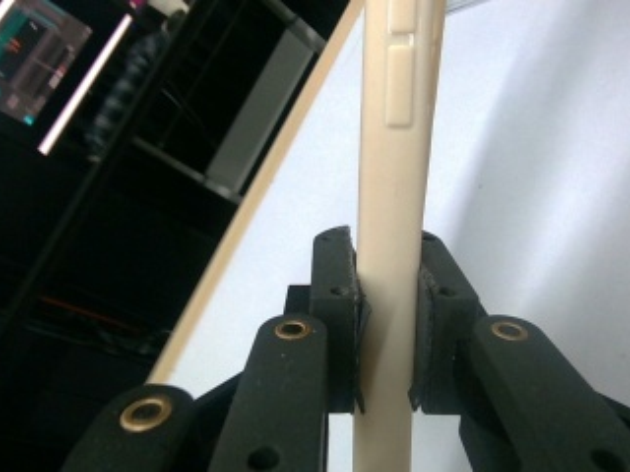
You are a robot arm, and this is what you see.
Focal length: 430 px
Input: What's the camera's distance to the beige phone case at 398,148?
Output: 81 mm.
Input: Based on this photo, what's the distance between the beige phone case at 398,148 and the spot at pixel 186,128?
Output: 1681 mm.
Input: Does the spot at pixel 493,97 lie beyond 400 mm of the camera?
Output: Nope.
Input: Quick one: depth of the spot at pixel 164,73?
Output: 1053 mm.
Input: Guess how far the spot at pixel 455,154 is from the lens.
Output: 247 mm.
